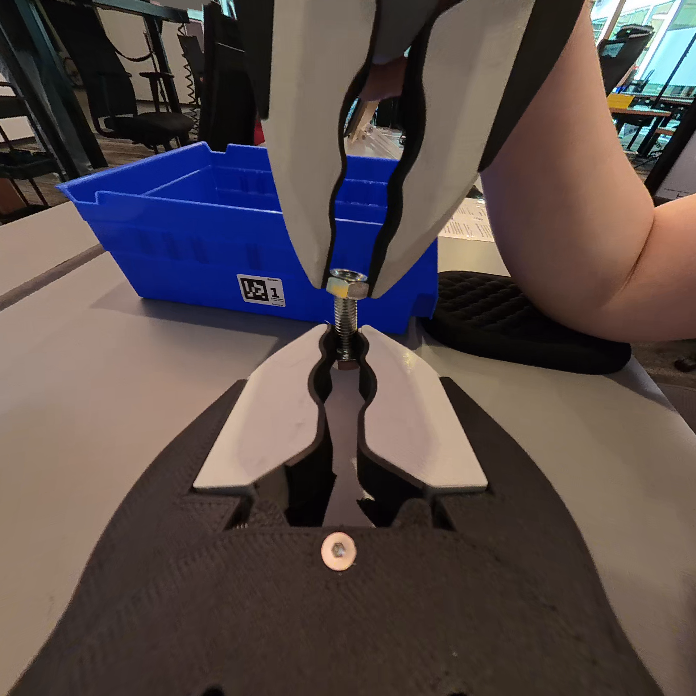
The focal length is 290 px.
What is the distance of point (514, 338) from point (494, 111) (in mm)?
200

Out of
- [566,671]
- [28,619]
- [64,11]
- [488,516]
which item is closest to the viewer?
[566,671]

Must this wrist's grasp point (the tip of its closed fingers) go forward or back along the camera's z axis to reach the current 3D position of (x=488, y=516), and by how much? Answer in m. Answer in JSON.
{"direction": "back", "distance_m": 0.085}

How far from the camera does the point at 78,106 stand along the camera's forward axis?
169.0 cm

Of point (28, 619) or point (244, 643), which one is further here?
point (28, 619)

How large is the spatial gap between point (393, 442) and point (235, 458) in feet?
0.13

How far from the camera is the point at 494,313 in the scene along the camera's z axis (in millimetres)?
275

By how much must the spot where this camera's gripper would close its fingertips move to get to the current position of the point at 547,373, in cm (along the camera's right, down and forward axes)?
(16.9, 3.1, 10.4)

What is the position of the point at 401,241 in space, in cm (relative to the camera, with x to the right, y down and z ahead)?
(1.9, -3.8, 10.4)

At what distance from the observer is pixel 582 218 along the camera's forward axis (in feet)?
0.66

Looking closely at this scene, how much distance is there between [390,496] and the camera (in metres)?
0.07

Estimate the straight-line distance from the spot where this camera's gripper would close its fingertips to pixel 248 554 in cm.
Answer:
10.5

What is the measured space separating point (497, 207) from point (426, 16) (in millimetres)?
160

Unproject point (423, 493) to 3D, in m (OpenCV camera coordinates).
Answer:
(0.016, 0.031, 0.063)

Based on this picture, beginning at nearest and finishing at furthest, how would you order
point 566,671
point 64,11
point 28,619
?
1. point 566,671
2. point 28,619
3. point 64,11

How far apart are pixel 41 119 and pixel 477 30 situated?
2.01 meters

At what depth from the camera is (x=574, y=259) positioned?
21.7 cm

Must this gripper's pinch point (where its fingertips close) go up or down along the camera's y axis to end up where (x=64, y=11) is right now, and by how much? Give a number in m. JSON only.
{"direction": "up", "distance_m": 1.997}

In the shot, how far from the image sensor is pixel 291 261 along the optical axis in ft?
0.75

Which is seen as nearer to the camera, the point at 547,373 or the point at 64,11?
the point at 547,373

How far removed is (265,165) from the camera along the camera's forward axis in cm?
36.9

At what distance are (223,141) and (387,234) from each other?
3.780 ft

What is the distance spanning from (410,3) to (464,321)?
0.689 ft

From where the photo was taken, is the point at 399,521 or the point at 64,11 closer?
the point at 399,521

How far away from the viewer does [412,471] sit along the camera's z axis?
0.07 metres

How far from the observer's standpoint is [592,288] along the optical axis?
224 millimetres

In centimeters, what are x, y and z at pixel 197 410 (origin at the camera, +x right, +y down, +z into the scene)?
(-10.4, 4.4, 20.2)
